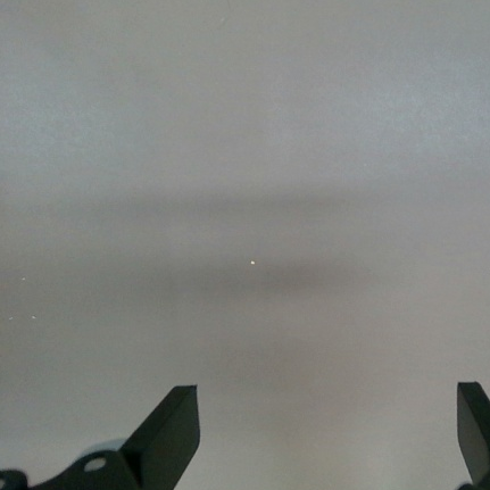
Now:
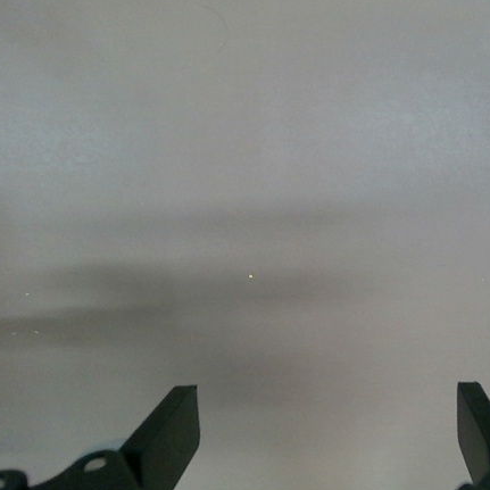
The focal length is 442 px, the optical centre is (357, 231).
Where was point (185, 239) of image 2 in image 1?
[185, 224]
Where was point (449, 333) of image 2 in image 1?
[455, 323]
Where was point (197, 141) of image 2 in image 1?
[197, 122]
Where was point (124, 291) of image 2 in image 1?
[122, 277]
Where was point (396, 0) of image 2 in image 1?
out of view
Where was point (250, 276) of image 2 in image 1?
[252, 263]
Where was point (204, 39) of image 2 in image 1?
[204, 15]
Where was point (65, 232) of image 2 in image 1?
[61, 215]
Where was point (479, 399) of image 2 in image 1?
on the gripper
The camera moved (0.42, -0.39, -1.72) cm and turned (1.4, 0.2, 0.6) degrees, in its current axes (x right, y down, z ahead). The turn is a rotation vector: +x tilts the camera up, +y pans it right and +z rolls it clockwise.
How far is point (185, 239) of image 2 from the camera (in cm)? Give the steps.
Match in image 1: (185, 224)
Lens distortion: small
Corrected for the turn = (185, 224) rotated by (-1.4, -0.2, -0.6) degrees = (183, 237)
Shift in x = 183 - 185 = -2 px, too small to triangulate
Estimated depth ≈ 58.9 cm
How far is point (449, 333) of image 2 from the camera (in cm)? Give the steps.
Match in image 1: (455, 323)
Lens distortion: small
Corrected for the turn = (455, 323) rotated by (-1.4, -0.2, -0.6) degrees = (455, 333)
Shift in x = 455 - 449 = 6 px, too small to triangulate
Estimated depth ≈ 60.6 cm
